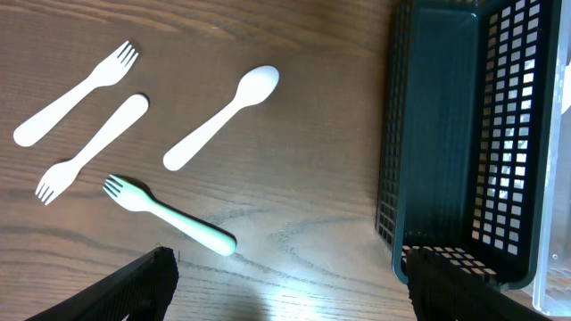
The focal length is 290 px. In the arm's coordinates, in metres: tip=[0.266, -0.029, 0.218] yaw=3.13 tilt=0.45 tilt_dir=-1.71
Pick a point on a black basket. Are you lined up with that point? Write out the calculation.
Black basket: at (475, 47)
Going straight down, the gripper lands at: (273, 187)
Gap right in the image ≈ 0.225 m
Gap up in the image ≈ 0.161 m
Image right, in the arm's axes = (cos(yaw), sin(yaw)) = (cos(3.13), sin(3.13)) = (-1.000, 0.012)
Image up, in the arm's axes = (-sin(yaw), cos(yaw)) = (-0.012, -1.000)
Move = gap right × image right + gap up × image up = 0.225 × (-1.000, 0.012) + 0.161 × (-0.012, -1.000) = (-0.227, -0.158) m
New position = tip + move = (0.266, -0.029) + (-0.227, -0.158) = (0.039, -0.187) m
Distance to move = √((-0.227)² + (-0.158)²) = 0.277 m
Lined up (within 0.02 m)? 0.277 ≥ 0.02, so no
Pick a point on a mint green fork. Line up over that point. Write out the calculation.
Mint green fork: at (129, 196)
Going straight down, the gripper lands at: (273, 187)
Gap right in the image ≈ -0.155 m
Gap up in the image ≈ -0.009 m
Image right, in the arm's axes = (cos(yaw), sin(yaw)) = (cos(3.13), sin(3.13)) = (-1.000, 0.012)
Image up, in the arm's axes = (-sin(yaw), cos(yaw)) = (-0.012, -1.000)
Move = gap right × image right + gap up × image up = -0.155 × (-1.000, 0.012) + (-0.009) × (-0.012, -1.000) = (0.155, 0.007) m
New position = tip + move = (0.266, -0.029) + (0.155, 0.007) = (0.421, -0.022) m
Distance to move = √(0.155² + 0.007²) = 0.155 m
Already lined up (within 0.02 m)? 0.155 ≥ 0.02, so no
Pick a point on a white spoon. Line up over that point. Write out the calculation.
White spoon: at (259, 81)
Going straight down, the gripper lands at: (273, 187)
Gap right in the image ≈ -0.017 m
Gap up in the image ≈ 0.116 m
Image right, in the arm's axes = (cos(yaw), sin(yaw)) = (cos(3.13), sin(3.13)) = (-1.000, 0.012)
Image up, in the arm's axes = (-sin(yaw), cos(yaw)) = (-0.012, -1.000)
Move = gap right × image right + gap up × image up = -0.017 × (-1.000, 0.012) + 0.116 × (-0.012, -1.000) = (0.016, -0.116) m
New position = tip + move = (0.266, -0.029) + (0.016, -0.116) = (0.282, -0.145) m
Distance to move = √(0.016² + (-0.116)²) = 0.117 m
Already lined up (within 0.02 m)? 0.117 ≥ 0.02, so no
